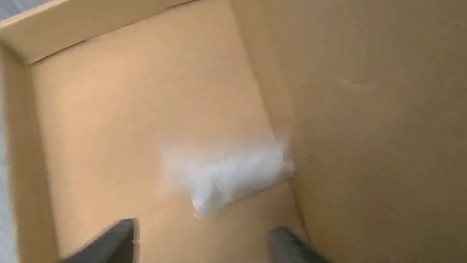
Q: remaining fingertip advance to the box @ (239,36)?
A: 12.8 centimeters
Q: side-to-side offset of the box @ (239,36) from fingertips
A: right 1.9 centimeters
